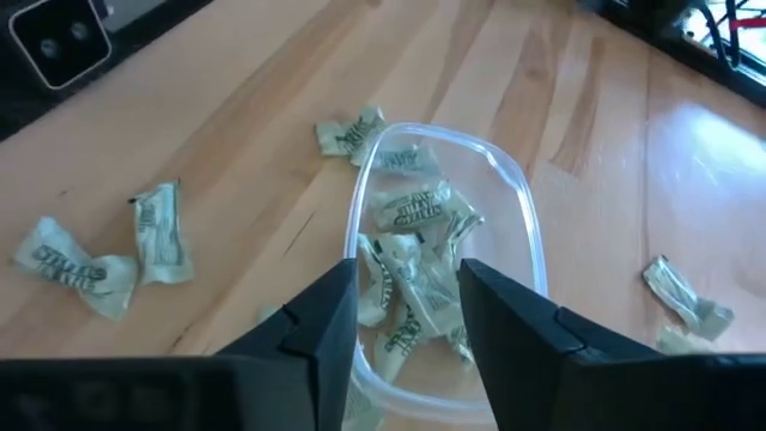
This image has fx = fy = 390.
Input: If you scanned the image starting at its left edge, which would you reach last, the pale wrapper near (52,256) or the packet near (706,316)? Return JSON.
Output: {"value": "the packet"}
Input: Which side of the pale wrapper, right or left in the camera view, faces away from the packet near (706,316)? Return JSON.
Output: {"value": "left"}
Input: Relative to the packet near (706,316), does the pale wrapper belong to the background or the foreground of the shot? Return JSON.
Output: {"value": "the foreground"}
